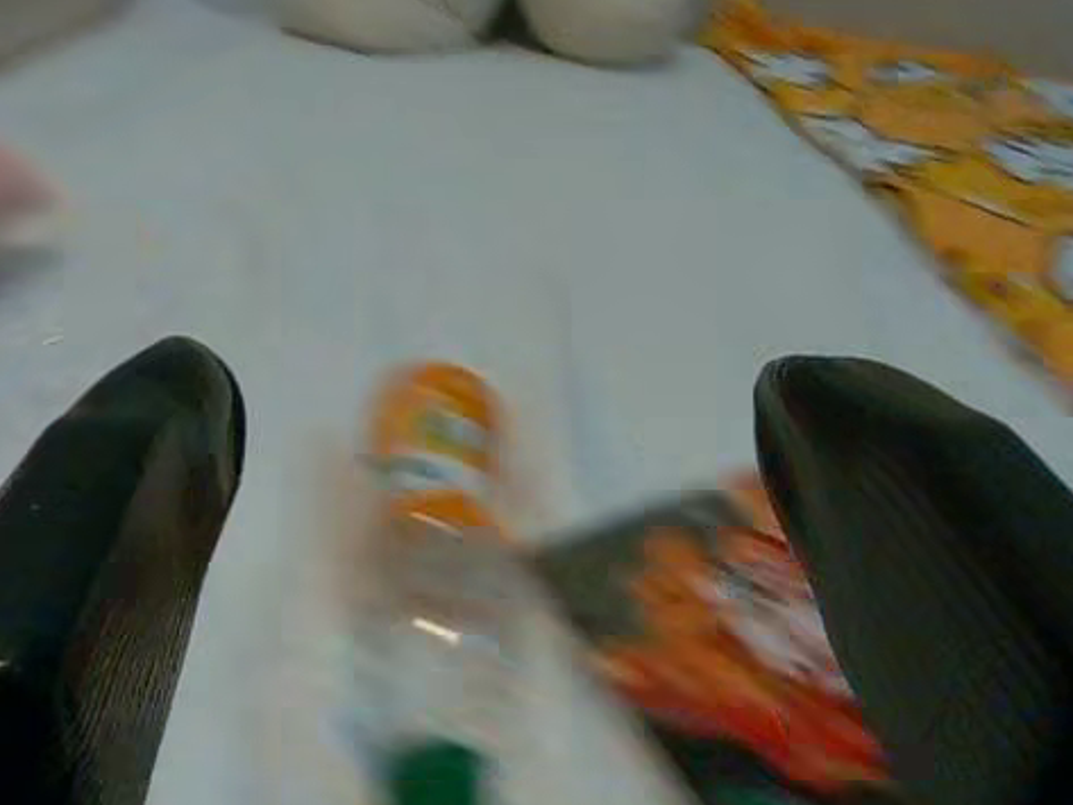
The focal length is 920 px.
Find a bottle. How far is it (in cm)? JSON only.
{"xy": [443, 568], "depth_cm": 29.5}
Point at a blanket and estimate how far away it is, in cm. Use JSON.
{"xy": [1019, 173], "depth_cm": 78.2}
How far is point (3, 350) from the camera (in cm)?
44.1
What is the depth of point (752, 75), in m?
1.015
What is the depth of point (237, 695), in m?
0.279
